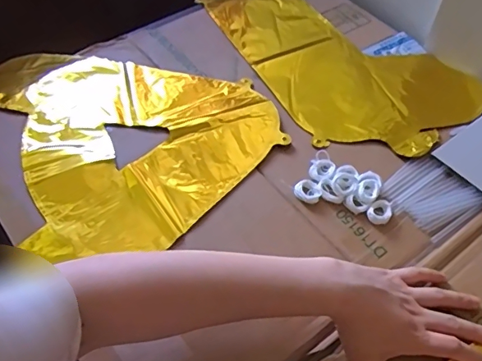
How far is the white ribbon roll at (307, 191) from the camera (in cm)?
49.4
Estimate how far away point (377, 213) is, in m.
0.48
